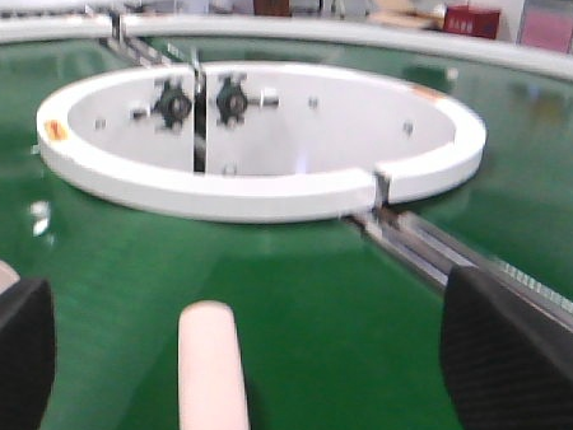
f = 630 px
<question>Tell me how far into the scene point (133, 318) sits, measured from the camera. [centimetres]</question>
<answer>52.4</answer>
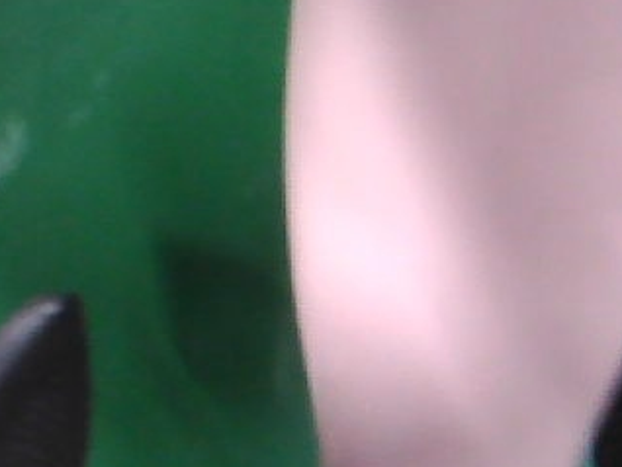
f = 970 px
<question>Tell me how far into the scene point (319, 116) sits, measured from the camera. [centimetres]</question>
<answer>9.7</answer>
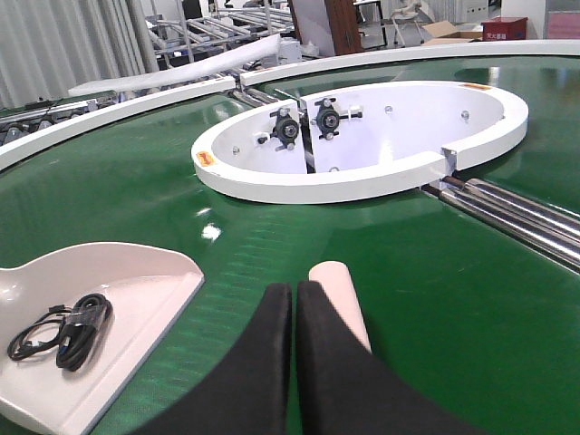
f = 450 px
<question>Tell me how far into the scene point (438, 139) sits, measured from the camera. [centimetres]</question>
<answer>105.9</answer>
